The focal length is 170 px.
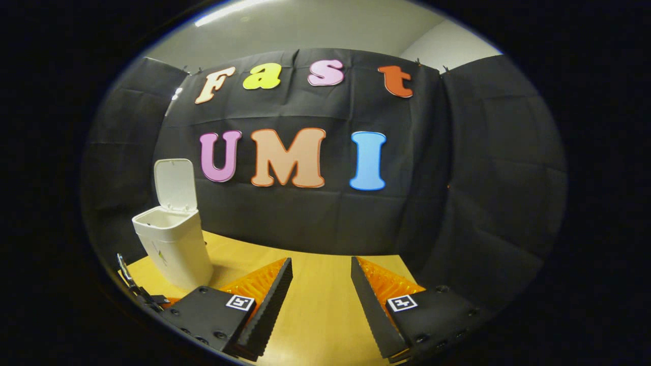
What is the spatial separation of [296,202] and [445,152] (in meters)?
0.84

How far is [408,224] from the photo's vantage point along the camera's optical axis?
743 millimetres

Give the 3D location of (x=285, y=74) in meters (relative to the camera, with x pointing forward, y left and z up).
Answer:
(0.644, 0.181, 0.757)

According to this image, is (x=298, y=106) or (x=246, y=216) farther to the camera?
(x=246, y=216)

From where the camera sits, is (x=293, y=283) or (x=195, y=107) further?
(x=195, y=107)

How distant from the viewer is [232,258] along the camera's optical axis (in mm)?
651

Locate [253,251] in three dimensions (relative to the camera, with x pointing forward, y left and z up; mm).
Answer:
(751, 331, -298)

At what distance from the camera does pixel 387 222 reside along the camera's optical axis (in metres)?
0.75

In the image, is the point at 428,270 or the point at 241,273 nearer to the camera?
the point at 241,273

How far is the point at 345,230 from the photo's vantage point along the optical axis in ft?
2.53

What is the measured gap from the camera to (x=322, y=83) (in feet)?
2.13

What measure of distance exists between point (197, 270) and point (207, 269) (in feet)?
0.30

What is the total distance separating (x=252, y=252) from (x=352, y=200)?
56.6 cm

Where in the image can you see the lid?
(174,184)

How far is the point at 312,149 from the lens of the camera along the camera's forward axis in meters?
0.71

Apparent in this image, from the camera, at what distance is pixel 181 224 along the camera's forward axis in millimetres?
318

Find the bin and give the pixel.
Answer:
(173, 244)

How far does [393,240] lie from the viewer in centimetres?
76.5

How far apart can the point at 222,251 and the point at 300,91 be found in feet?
3.24
